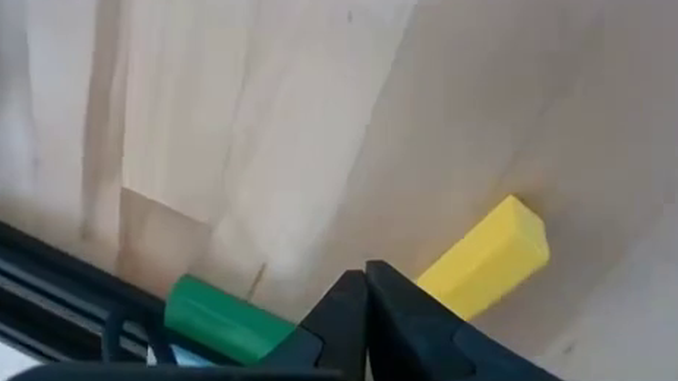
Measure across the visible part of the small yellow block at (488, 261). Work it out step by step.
Actual span ~ 2.3 cm
Edges: (465, 236), (512, 288)
Span in the image = sqrt((512 - 465)**2 + (288 - 236)**2) = 70 px
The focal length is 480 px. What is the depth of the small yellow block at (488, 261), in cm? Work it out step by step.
Depth = focal length * actual span / span in the image = 480 * 2.3 / 70 = 15.8 cm
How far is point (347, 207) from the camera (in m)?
0.182
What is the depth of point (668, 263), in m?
0.153
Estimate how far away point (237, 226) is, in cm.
20.4
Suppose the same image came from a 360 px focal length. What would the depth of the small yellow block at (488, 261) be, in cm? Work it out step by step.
Depth = focal length * actual span / span in the image = 360 * 2.3 / 70 = 11.8 cm
